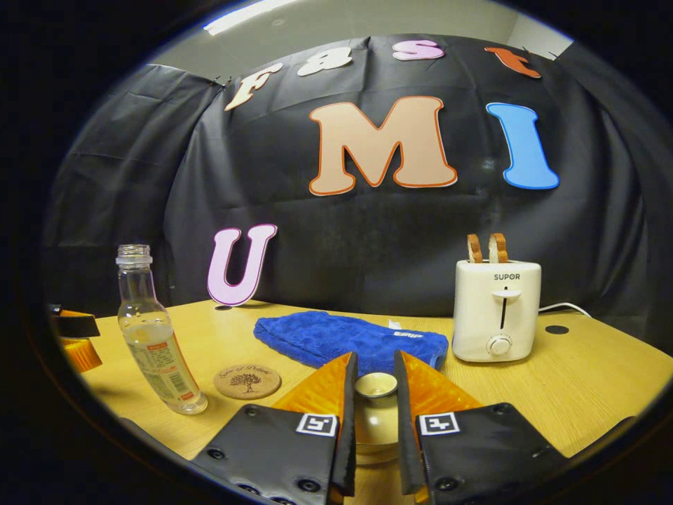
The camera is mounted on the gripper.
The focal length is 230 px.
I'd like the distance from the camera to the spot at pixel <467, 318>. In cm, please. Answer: 26.7
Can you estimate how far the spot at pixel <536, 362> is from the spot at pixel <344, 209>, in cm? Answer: 57.3
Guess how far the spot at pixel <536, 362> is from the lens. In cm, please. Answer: 19.6
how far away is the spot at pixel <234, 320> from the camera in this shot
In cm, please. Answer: 53.6
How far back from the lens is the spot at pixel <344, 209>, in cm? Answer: 58.7
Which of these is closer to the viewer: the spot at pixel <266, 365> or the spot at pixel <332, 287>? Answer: spot at pixel <266, 365>
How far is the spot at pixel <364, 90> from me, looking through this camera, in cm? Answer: 53.5
